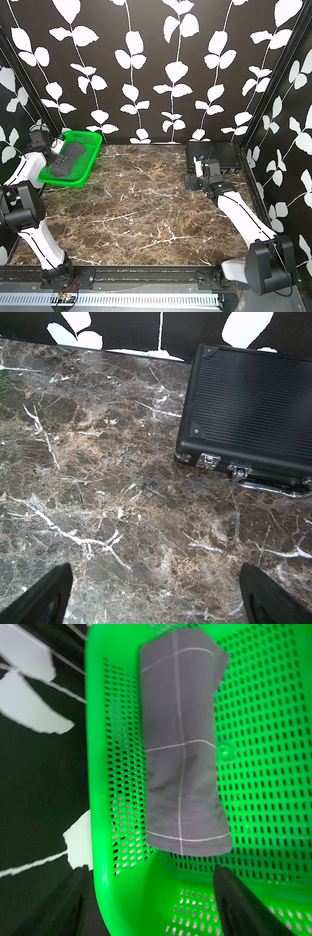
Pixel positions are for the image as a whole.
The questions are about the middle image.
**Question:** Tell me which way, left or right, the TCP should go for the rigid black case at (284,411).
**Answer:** right

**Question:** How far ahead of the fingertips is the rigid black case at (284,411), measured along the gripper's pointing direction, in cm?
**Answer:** ~20.7 cm

